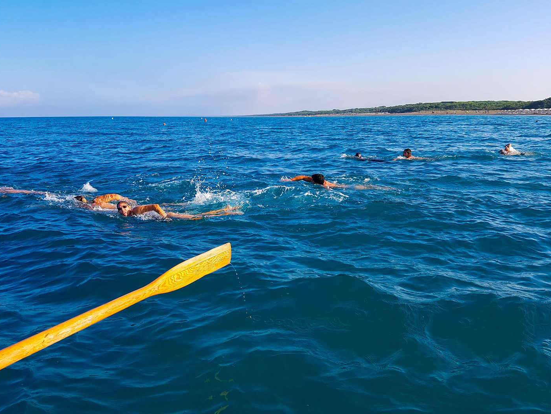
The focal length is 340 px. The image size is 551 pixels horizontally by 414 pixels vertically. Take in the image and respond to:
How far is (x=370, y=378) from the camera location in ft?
14.9

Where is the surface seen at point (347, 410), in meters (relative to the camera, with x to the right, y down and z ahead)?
(0.88, 2.47, 4.08)

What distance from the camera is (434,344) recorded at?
516 cm

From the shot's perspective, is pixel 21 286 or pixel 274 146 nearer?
pixel 21 286

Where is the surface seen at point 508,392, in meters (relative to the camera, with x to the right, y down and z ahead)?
(2.99, 2.37, 4.31)

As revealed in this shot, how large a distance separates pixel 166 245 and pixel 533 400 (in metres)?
8.14

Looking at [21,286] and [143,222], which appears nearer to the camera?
[21,286]

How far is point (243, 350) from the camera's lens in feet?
16.7

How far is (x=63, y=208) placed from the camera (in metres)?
13.2

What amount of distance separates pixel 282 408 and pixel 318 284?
3.01 metres

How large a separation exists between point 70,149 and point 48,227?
1012 inches

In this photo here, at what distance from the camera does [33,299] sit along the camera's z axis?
22.3 feet

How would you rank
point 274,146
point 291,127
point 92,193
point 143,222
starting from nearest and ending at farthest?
point 143,222 < point 92,193 < point 274,146 < point 291,127

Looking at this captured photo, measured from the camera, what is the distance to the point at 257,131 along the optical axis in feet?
199

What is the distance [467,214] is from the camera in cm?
1102

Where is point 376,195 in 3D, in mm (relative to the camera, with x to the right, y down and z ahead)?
(4025, -447, 13439)

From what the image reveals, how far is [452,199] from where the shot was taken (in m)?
12.7

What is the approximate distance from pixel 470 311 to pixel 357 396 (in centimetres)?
292

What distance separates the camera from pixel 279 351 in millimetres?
5070

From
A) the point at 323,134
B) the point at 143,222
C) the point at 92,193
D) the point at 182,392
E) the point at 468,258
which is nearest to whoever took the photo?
the point at 182,392

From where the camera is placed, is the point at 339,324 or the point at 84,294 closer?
the point at 339,324

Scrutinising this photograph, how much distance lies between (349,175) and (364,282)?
11.5 m

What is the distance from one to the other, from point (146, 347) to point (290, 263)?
12.3ft
